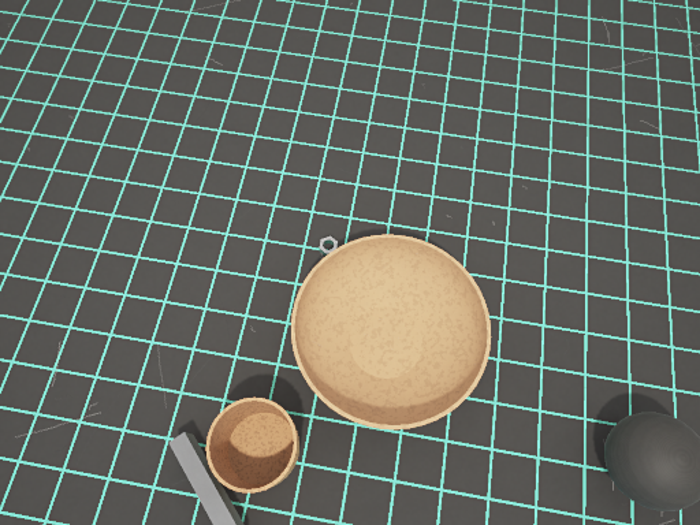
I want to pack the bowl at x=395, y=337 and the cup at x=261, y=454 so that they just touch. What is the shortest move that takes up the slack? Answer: 2 cm
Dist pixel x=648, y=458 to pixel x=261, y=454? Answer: 23 cm
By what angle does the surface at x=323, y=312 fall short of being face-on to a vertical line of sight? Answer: 42 degrees
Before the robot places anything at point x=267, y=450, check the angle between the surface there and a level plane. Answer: 0 degrees
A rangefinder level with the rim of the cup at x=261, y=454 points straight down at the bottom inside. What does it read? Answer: 4 cm
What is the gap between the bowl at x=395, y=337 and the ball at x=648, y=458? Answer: 9 cm
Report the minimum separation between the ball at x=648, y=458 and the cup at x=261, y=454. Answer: 19 cm
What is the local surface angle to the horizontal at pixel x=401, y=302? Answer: 27 degrees
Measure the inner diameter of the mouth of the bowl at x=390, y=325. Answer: 12 cm
